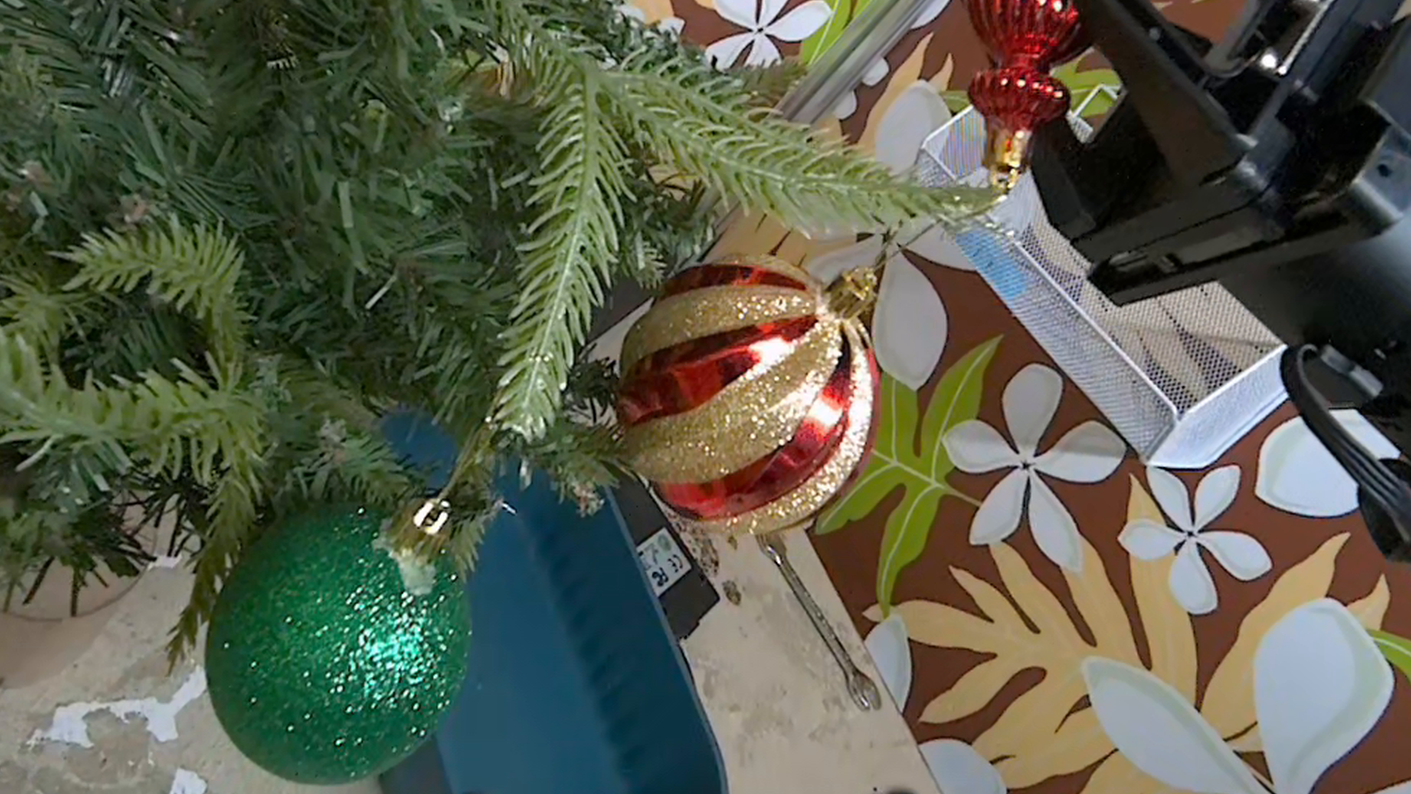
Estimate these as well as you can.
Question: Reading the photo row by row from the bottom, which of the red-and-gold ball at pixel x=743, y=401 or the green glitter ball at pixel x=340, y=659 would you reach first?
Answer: the green glitter ball

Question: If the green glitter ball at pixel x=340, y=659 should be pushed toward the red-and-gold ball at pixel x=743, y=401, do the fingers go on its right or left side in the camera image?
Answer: left

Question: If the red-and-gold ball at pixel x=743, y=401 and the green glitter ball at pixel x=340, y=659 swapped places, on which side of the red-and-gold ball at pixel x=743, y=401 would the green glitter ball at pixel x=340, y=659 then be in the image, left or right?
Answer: right

